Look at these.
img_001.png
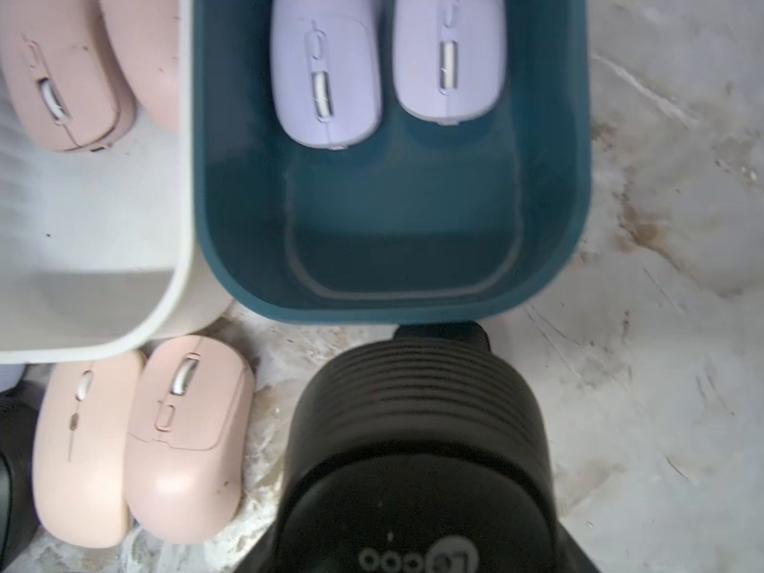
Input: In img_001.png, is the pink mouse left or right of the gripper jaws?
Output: Left.
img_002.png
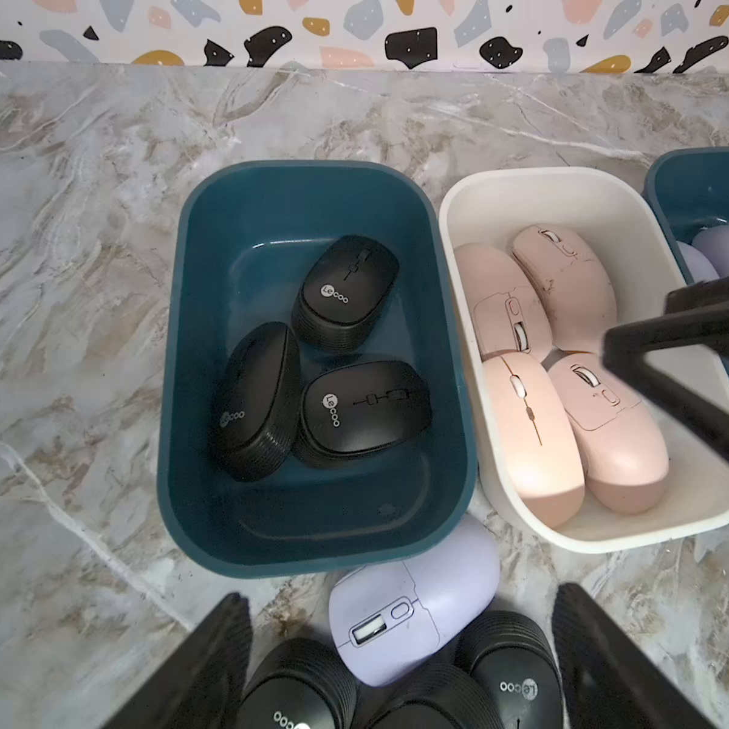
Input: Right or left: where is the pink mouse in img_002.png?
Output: Right.
